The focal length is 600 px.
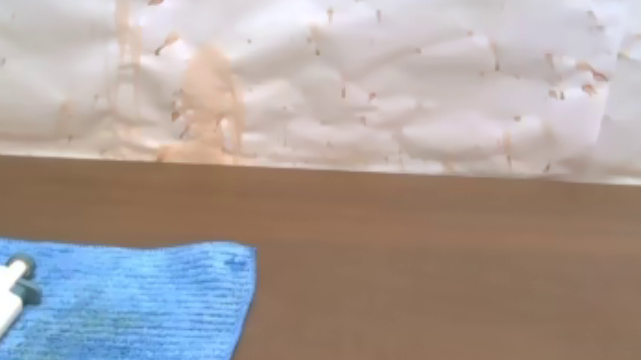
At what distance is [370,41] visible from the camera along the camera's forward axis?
587 millimetres

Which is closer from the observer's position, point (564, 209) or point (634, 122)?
point (564, 209)

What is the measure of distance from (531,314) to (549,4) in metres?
0.305

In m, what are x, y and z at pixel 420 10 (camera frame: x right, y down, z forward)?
(0.093, -0.156, 0.576)

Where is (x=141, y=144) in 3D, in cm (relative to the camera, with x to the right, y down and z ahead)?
(-18.6, -3.6, 62.6)

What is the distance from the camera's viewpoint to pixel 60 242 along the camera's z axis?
0.469m

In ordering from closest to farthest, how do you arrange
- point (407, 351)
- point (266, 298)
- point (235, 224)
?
point (407, 351)
point (266, 298)
point (235, 224)

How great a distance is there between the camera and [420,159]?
0.629m

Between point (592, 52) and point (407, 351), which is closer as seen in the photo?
point (407, 351)

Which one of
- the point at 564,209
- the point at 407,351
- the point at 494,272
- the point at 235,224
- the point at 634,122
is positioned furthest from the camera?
the point at 634,122

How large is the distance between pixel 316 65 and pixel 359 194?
132 millimetres

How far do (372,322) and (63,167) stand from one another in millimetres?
377

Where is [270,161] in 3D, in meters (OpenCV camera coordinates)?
(-0.052, -0.018, 0.631)

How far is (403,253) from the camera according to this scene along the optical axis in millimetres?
482

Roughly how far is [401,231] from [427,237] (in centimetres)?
2.2

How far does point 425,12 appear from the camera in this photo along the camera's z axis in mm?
577

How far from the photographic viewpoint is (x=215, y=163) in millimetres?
632

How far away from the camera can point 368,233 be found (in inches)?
20.02

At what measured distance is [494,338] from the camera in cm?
39.0

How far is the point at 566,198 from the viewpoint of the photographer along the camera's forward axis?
1.943ft

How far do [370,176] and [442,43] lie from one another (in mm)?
145

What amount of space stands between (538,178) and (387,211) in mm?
188

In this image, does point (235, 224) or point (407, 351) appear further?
point (235, 224)
